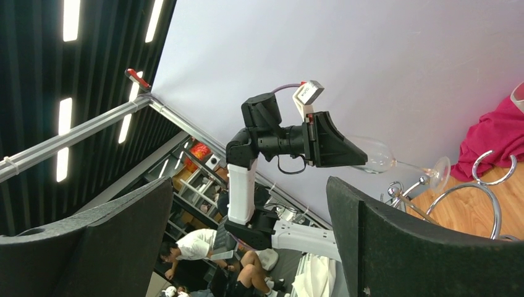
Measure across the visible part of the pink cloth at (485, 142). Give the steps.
True size: about 12.8 cm
Edges: (473, 125), (504, 167)
Size in the image = sqrt((504 - 473)^2 + (167 - 125)^2) = 52 px
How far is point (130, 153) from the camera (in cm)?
417.9
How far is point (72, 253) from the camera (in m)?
0.07
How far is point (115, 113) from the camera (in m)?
0.87
